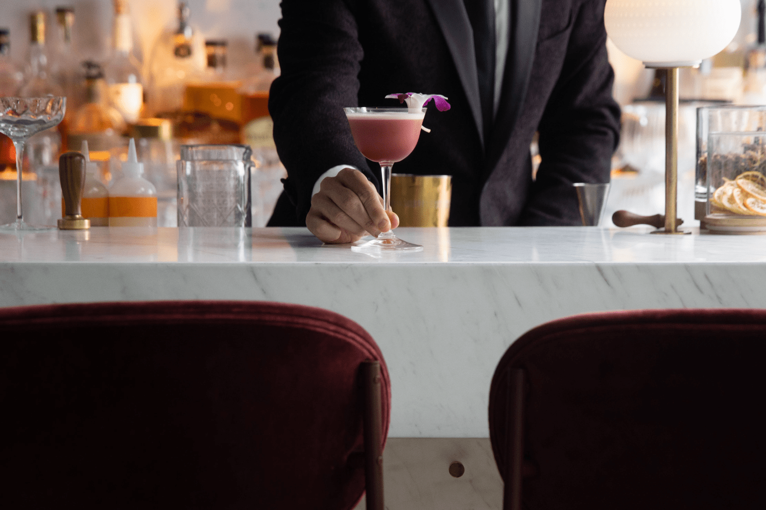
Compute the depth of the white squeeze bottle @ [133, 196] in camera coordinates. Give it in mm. 1468 mm.
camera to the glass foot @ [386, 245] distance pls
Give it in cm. 114.3 cm.
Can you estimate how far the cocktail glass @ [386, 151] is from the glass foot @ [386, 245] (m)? 0.111 m.
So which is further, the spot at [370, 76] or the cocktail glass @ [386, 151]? The spot at [370, 76].
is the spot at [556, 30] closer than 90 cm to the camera No.
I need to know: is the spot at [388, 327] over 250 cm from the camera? No.
